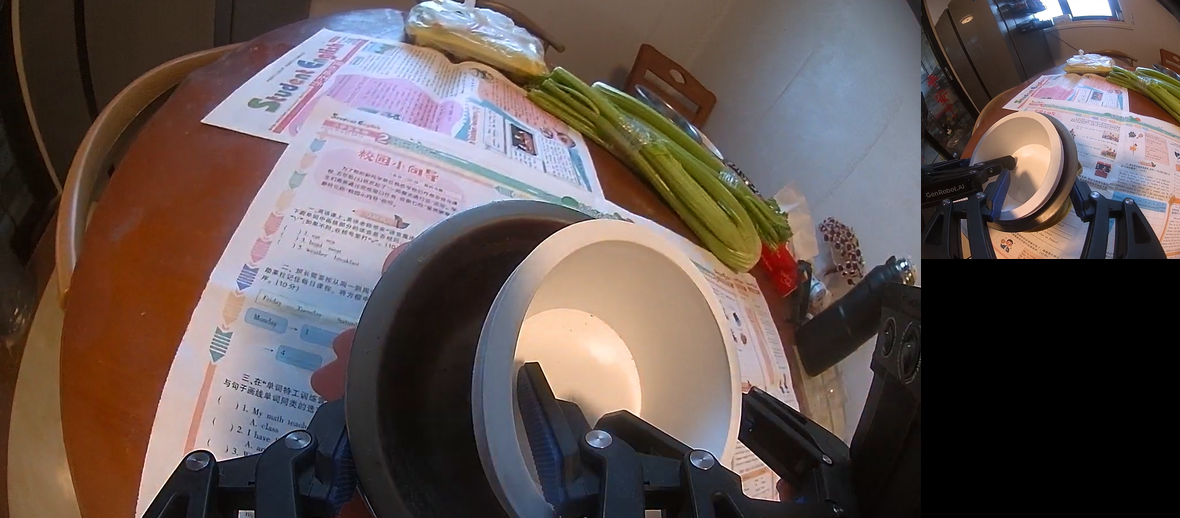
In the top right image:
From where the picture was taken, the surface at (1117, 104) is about 285 mm away.
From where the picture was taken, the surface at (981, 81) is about 981 mm away.
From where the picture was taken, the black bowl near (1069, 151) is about 104 mm away.
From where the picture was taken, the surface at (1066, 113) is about 293 mm away.
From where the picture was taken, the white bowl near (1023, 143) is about 159 mm away.
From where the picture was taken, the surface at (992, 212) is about 58 mm away.
